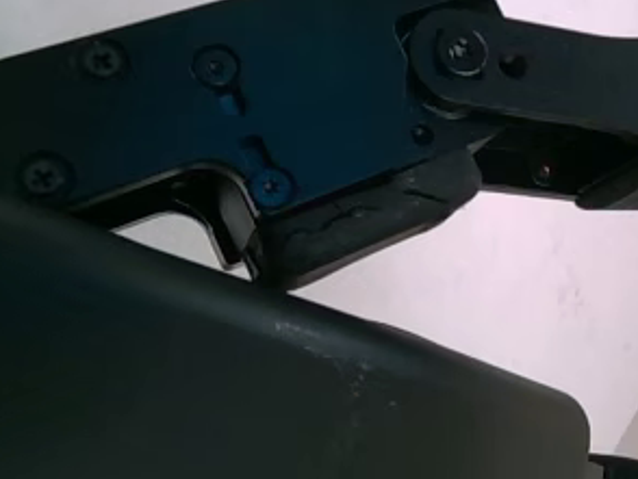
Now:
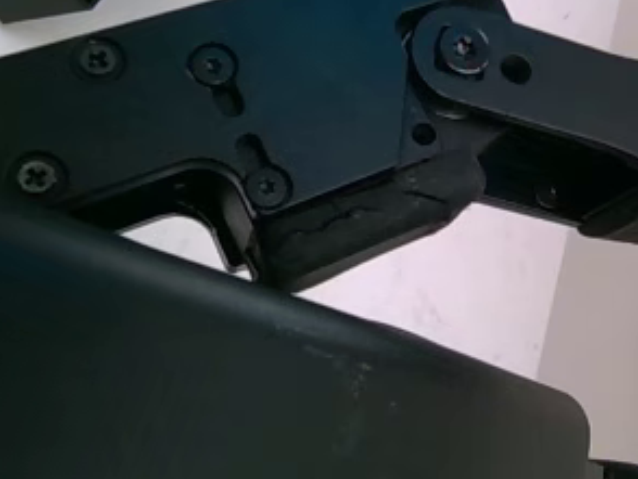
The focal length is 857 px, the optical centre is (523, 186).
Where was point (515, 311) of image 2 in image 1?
out of view
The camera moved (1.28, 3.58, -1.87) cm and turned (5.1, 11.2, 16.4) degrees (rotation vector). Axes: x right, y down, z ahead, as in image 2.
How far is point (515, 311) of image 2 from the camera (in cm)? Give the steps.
In image 1: out of view, so can't triangulate
Depth ~ 66.0 cm
